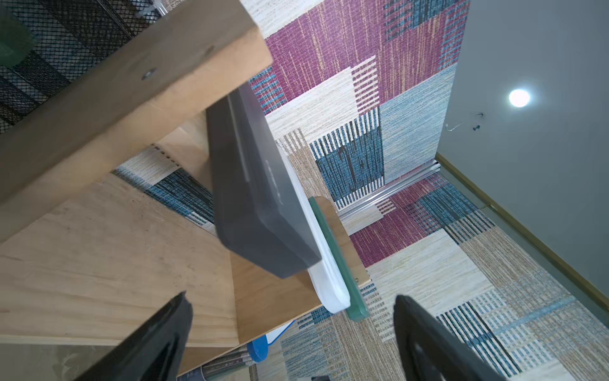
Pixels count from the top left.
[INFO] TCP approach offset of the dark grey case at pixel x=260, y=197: 0.4 inches
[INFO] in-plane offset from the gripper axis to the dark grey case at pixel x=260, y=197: 0.5 inches to the left, 1.8 inches up
